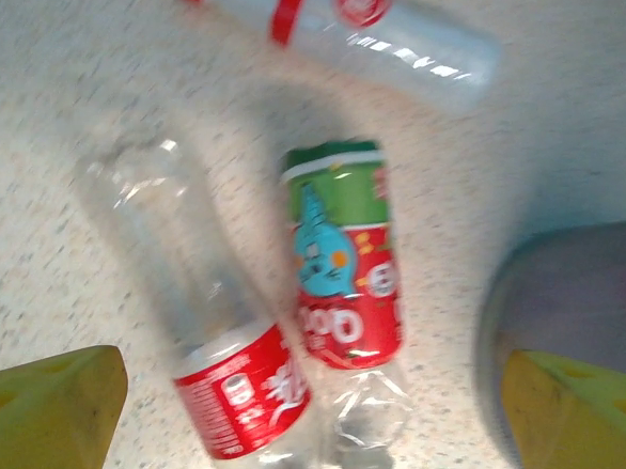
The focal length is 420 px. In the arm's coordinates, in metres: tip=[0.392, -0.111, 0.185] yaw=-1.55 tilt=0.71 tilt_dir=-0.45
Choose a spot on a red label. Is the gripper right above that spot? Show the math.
Red label: pixel (240, 401)
Where the gripper would land: (213, 314)
Offset right in the picture ~ 0.006 m
Offset up in the picture ~ -0.036 m
Picture right, in the arm's axes = (cos(yaw), sin(yaw)) = (cos(-1.55), sin(-1.55)) = (0.021, -1.000)
Picture up, in the arm's axes = (-sin(yaw), cos(yaw)) = (1.000, 0.021)
Move = offset right * picture right + offset up * picture up = 0.006 * (0.021, -1.000) + (-0.036) * (1.000, 0.021) = (-0.036, -0.007) m
Goal = tip + move = (0.392, -0.111) + (-0.036, -0.007) = (0.356, -0.118) m
Distance to move = sqrt((-0.036)**2 + (-0.007)**2) = 0.037 m
Lined up (within 0.02 m)? 0.037 >= 0.02, so no
